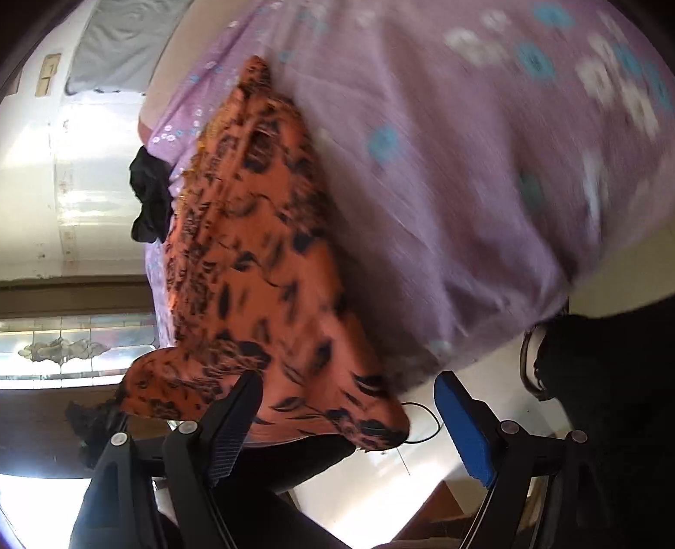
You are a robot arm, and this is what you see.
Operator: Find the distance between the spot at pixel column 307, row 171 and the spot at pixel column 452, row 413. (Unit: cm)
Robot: The distance is about 15.3 centimeters.
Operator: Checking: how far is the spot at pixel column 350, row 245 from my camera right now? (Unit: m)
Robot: Roughly 0.149 meters.
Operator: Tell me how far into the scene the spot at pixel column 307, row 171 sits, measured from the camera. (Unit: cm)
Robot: The spot at pixel column 307, row 171 sits about 16.0 centimeters away.
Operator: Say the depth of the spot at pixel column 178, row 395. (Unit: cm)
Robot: 30.6 centimeters.
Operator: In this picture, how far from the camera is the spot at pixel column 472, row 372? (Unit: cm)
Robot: Somewhere near 44.8 centimeters.
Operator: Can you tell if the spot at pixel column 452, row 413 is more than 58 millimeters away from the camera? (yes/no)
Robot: Yes
